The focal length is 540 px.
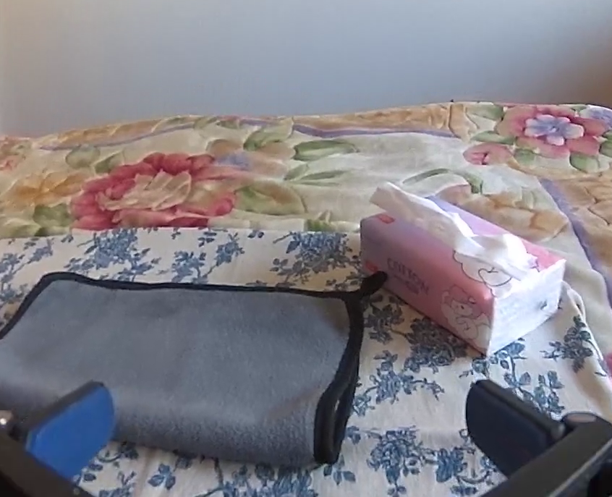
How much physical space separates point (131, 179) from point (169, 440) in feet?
1.80

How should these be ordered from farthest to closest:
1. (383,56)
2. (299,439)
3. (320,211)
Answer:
(383,56)
(320,211)
(299,439)

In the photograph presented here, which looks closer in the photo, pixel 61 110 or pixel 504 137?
pixel 504 137

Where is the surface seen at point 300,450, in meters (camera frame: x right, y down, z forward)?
(-0.003, 0.108, 0.274)

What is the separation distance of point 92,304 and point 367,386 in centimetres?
24.1

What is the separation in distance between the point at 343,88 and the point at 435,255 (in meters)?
1.30

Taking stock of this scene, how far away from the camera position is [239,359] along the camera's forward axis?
36.6cm

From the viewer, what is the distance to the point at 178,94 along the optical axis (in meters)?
1.66

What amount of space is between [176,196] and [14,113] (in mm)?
1480

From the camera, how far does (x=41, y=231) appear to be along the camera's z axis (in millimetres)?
604

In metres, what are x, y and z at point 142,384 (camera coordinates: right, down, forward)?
(-0.109, 0.090, 0.337)

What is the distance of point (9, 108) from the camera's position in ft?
5.78

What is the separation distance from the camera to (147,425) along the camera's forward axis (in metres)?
0.30

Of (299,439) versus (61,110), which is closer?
(299,439)

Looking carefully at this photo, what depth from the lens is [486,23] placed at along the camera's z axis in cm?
142.0

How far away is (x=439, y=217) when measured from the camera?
1.241 ft

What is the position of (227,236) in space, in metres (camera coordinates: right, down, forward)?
(-0.080, -0.012, 0.541)

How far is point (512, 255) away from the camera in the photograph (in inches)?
13.54

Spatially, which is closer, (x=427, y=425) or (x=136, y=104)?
(x=427, y=425)

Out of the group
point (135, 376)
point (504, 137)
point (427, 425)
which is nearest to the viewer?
point (427, 425)

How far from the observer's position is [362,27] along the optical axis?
148.8cm

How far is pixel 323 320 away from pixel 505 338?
13.5 centimetres

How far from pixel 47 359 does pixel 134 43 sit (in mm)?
1488
